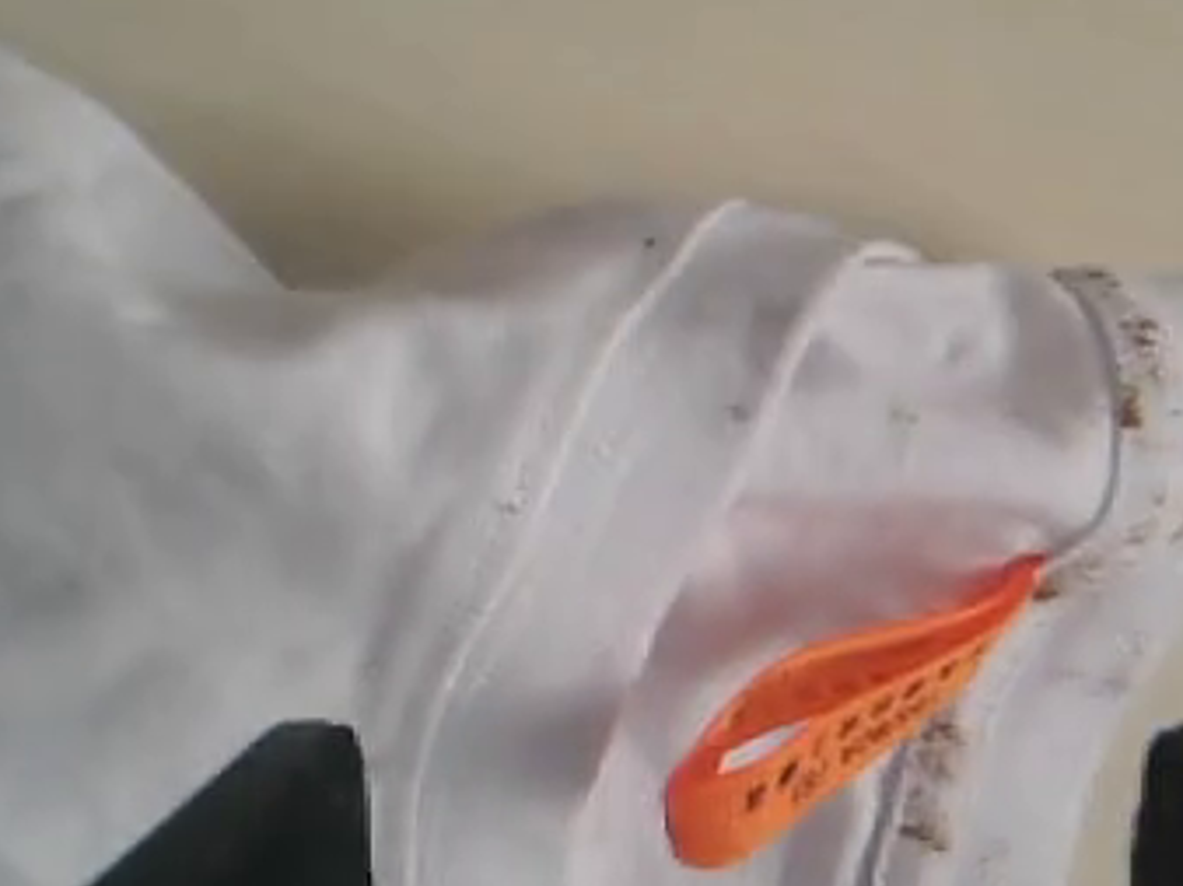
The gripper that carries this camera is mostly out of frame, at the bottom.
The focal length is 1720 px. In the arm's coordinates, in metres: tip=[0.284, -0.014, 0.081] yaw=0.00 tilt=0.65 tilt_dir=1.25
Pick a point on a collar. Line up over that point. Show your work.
Collar: pixel (526, 478)
Spot straight below the gripper: (563, 836)
Offset right in the image ≈ -0.011 m
Offset up in the image ≈ 0.036 m
Image right, in the arm's axes = (cos(yaw), sin(yaw)) = (cos(0.00), sin(0.00)) = (1.000, 0.000)
Image up, in the arm's axes = (-sin(yaw), cos(yaw)) = (0.000, 1.000)
Move = offset right × image right + offset up × image up = -0.011 × (1.000, 0.000) + 0.036 × (0.000, 1.000) = (-0.011, 0.036) m
Goal = tip + move = (0.284, -0.014) + (-0.011, 0.036) = (0.273, 0.022) m
Distance to move = √((-0.011)² + 0.036²) = 0.038 m
Already lined up (within 0.02 m)? 0.038 ≥ 0.02, so no
